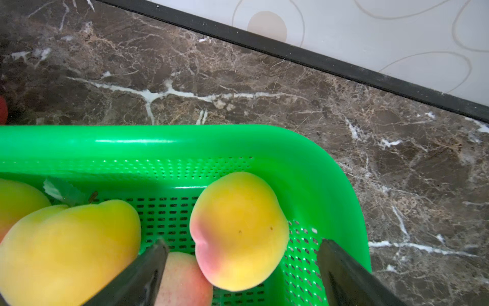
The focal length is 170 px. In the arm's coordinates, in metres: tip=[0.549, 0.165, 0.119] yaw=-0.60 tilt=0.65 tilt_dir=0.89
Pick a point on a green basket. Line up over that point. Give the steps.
Green basket: at (158, 140)
Going straight down, the gripper lands at: (243, 239)
Error right in the image ≈ -0.053 m
Error up in the image ≈ 0.057 m
Image right, in the arm's axes = (cos(yaw), sin(yaw)) = (cos(-0.60), sin(-0.60)) = (0.825, -0.565)
Image up, in the arm's axes = (-sin(yaw), cos(yaw)) = (0.565, 0.825)
Move = error right · image right + error up · image up = -0.053 · (0.825, -0.565) + 0.057 · (0.565, 0.825) = (-0.012, 0.077) m
Goal = tip + move = (0.549, 0.165) + (-0.012, 0.077) = (0.537, 0.242) m
Length of the move = √((-0.012)² + 0.077²) = 0.078 m
Lined up to begin with (within 0.02 m)? 0.078 ≥ 0.02, so no
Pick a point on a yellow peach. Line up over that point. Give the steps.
Yellow peach: at (238, 230)
Going straight down, the gripper lands at: (243, 239)
Error right in the image ≈ -0.003 m
Error up in the image ≈ 0.006 m
Image right, in the arm's axes = (cos(yaw), sin(yaw)) = (cos(-0.60), sin(-0.60)) = (0.825, -0.565)
Image up, in the arm's axes = (-sin(yaw), cos(yaw)) = (0.565, 0.825)
Move = error right · image right + error up · image up = -0.003 · (0.825, -0.565) + 0.006 · (0.565, 0.825) = (0.001, 0.007) m
Goal = tip + move = (0.549, 0.165) + (0.001, 0.007) = (0.550, 0.172) m
Length of the move = √(0.001² + 0.007²) = 0.007 m
Lined up to begin with (within 0.02 m)? 0.007 < 0.02, so yes
